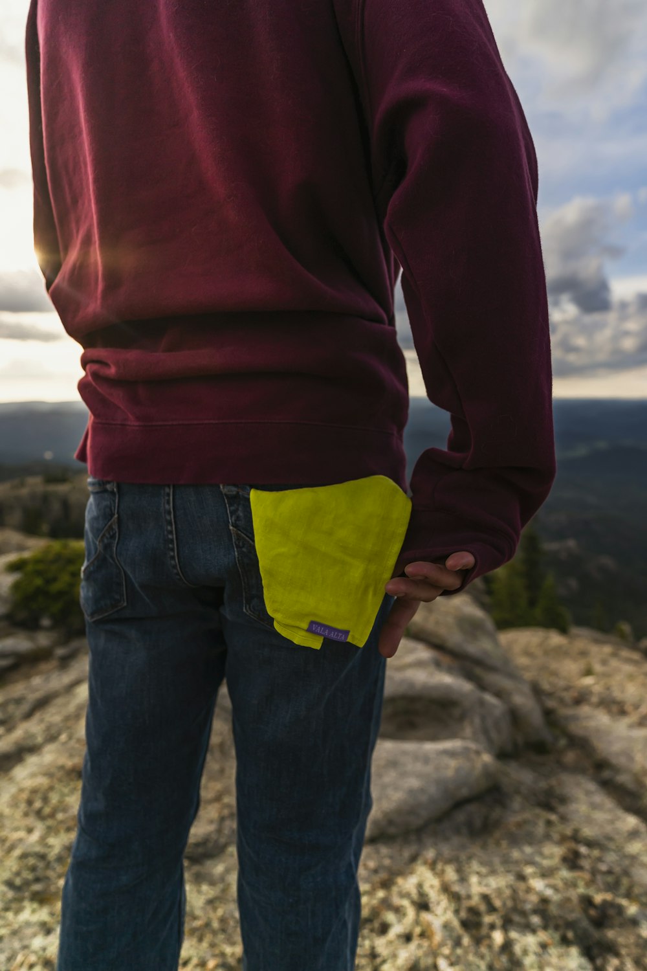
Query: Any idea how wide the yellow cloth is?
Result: roughly 19.0 cm
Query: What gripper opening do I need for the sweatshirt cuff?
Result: roughly 11.5 cm
